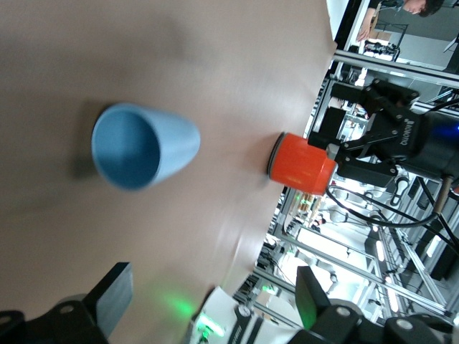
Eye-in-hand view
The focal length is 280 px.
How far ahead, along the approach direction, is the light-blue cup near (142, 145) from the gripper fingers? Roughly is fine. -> 0.15 m
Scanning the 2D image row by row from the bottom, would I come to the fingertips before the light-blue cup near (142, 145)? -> yes
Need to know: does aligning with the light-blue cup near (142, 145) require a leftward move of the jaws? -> yes
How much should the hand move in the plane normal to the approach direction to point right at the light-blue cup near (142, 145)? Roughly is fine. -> left 0.09 m, then up 0.08 m
